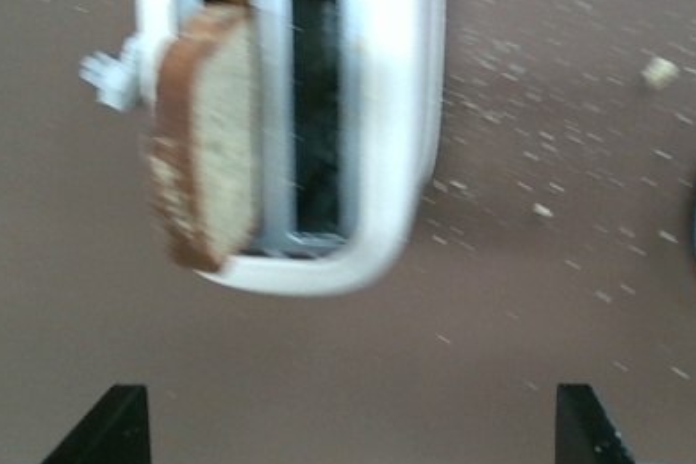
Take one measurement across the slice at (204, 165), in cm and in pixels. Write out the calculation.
True size ~ 10.8 cm
Endpoints: (204, 8), (204, 270)
Size in pixels = 270 - 8 = 262 px
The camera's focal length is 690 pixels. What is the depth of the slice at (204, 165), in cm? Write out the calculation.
Depth = focal length * true size / size in pixels = 690 * 10.8 / 262 = 28.4 cm
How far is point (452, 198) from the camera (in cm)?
49.5
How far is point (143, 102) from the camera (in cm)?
50.0
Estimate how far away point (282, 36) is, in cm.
31.8
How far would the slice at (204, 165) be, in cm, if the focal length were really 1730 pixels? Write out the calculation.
Depth = focal length * true size / size in pixels = 1730 * 10.8 / 262 = 71.3 cm
